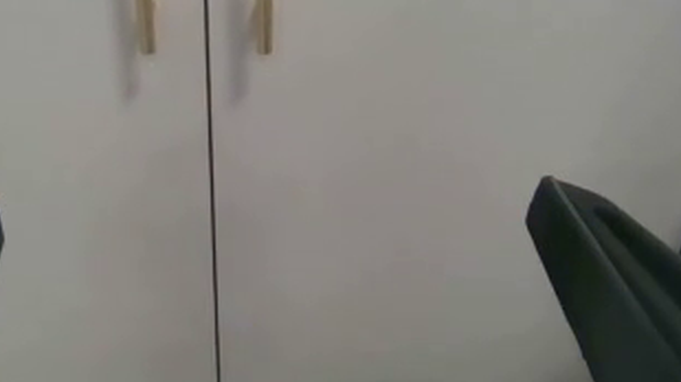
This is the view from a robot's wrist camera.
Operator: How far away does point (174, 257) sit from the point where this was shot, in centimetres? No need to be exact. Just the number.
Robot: 60
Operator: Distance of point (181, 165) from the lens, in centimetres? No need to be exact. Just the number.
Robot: 56
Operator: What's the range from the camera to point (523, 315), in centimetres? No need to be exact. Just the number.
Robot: 68
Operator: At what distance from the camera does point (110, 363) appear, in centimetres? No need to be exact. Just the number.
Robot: 65
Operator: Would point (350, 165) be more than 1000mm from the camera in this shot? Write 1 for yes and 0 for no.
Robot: 0
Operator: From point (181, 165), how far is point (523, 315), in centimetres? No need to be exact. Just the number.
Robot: 34
